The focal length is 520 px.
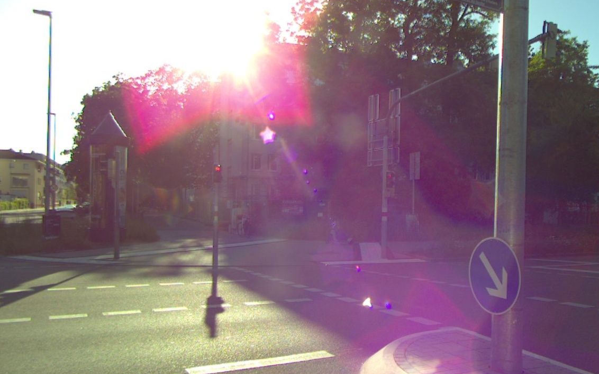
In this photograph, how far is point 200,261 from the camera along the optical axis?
16.0 m

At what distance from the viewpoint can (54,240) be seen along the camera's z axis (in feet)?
65.0

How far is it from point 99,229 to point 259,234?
7.40m

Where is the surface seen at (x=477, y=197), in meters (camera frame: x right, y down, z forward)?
(9.48, 0.51, 27.26)

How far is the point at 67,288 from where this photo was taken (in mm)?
9872

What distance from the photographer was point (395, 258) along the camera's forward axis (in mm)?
17440

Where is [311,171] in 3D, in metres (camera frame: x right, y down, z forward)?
(0.76, -0.92, 32.00)

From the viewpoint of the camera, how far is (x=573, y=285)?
386 inches

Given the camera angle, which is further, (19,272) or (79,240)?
(79,240)

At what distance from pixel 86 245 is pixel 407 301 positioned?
15659mm

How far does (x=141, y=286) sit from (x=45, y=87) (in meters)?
13.4

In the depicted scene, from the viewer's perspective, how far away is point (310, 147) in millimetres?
28950

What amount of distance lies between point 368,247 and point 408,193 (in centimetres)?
746

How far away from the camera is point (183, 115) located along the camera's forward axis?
71058mm

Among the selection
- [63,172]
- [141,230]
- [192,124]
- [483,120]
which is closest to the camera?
[141,230]

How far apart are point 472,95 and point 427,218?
799 cm

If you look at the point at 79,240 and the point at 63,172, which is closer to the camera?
the point at 79,240

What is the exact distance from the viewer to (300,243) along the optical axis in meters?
21.8

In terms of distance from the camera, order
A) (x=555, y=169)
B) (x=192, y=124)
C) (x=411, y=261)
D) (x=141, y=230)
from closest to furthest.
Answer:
(x=411, y=261)
(x=141, y=230)
(x=555, y=169)
(x=192, y=124)

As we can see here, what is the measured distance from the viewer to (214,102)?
77.8m

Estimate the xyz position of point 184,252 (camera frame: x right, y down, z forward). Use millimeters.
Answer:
(-4051, 2217, 18600)

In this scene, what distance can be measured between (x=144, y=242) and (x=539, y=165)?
23056 millimetres
